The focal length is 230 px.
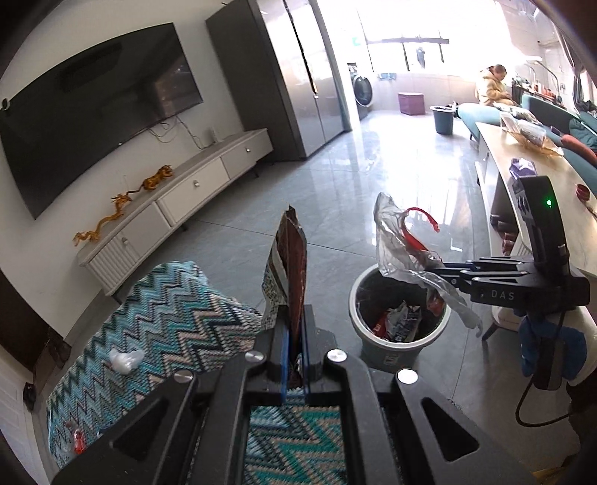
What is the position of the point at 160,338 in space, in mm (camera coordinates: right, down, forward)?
(-220, 141, 306)

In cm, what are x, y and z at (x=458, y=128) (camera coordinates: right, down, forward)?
(206.1, -155.9, 202.9)

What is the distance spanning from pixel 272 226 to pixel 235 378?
126.7cm

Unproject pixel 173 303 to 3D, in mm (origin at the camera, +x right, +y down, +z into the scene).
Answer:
(-216, 93, 357)

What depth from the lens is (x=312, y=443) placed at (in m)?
0.16

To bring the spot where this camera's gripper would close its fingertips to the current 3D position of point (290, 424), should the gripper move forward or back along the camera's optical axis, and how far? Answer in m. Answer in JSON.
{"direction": "forward", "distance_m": 0.055}

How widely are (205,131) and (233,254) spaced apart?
1234 mm

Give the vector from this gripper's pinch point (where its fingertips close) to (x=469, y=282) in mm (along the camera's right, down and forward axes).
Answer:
(143, -9, 17)

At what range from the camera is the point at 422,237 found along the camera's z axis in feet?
3.12

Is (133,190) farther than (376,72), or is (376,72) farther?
(376,72)

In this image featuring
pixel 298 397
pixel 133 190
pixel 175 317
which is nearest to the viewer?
pixel 298 397

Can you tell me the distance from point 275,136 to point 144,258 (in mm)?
1507

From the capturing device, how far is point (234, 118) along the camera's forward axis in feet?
6.20

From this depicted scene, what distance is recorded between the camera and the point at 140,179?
1321mm

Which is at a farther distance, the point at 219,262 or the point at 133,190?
the point at 133,190

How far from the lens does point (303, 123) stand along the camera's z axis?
1.78 meters

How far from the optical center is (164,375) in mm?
254

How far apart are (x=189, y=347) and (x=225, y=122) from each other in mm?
2109

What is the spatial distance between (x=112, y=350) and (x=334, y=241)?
0.98 m

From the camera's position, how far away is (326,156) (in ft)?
6.34

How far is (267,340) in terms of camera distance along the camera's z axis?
0.09m

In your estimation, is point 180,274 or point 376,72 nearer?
point 180,274

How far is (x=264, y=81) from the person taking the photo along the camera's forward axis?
4.997 feet

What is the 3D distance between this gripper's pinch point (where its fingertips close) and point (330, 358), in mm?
56

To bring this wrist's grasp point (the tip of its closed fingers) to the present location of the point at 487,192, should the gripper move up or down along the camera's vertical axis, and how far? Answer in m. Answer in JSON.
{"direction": "up", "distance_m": 0.327}

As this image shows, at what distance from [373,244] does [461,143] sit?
1.79 metres

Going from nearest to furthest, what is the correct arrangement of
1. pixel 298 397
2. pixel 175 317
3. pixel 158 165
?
pixel 298 397
pixel 175 317
pixel 158 165
